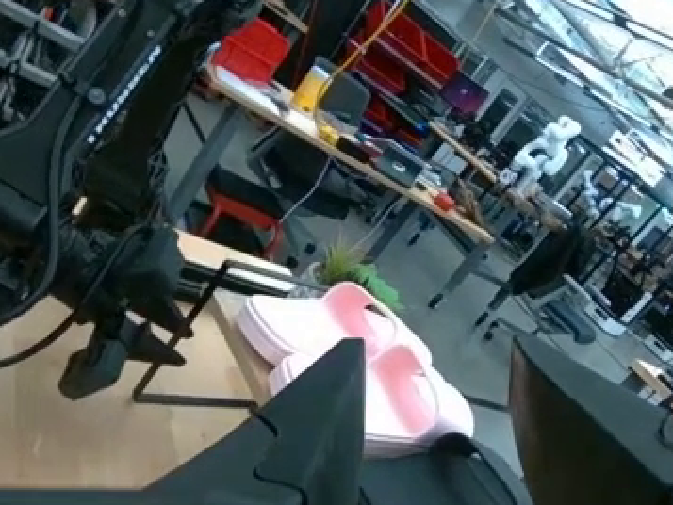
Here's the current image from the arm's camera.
**Question:** please estimate depth for the point at (187, 187)
**Answer:** 2.68 meters

**Question:** what depth is the point at (146, 308) at
**Answer:** 0.57 meters

**Question:** How far would I have to move to get from the point at (146, 308) to the point at (421, 291) in a straight line?
**Answer:** 3.78 meters

